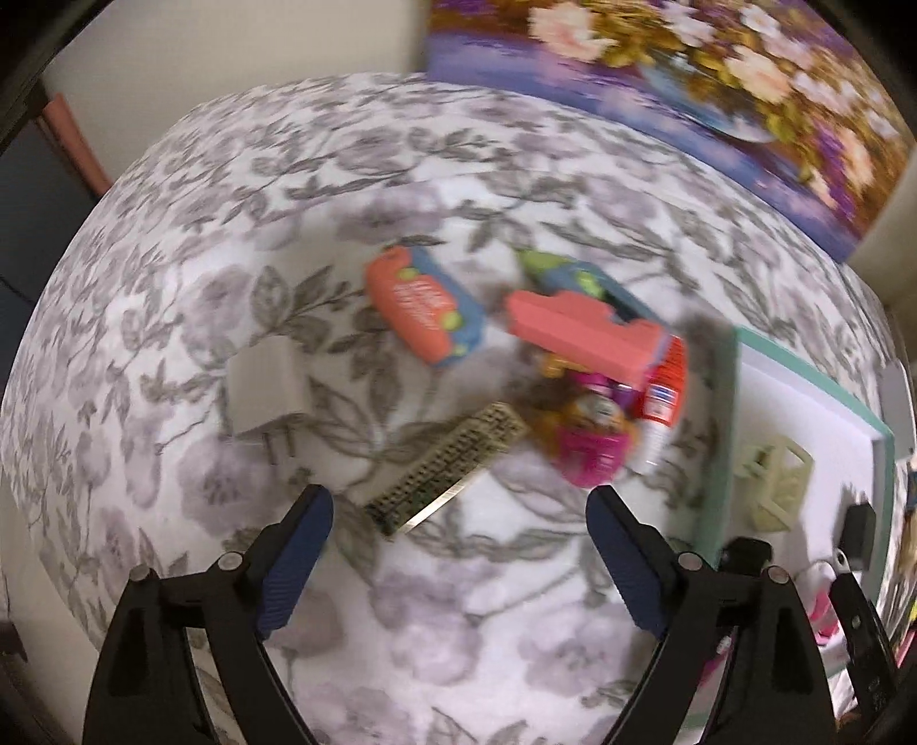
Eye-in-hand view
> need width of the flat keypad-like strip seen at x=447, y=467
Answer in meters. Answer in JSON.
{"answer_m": 0.022}
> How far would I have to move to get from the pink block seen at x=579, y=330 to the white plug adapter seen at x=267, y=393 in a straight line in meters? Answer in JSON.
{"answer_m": 0.142}
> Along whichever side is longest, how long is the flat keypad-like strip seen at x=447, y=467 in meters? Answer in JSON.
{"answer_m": 0.080}
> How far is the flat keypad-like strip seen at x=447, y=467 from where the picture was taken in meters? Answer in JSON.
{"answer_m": 0.149}
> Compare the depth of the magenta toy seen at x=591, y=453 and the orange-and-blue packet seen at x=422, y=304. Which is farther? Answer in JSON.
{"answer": "orange-and-blue packet"}
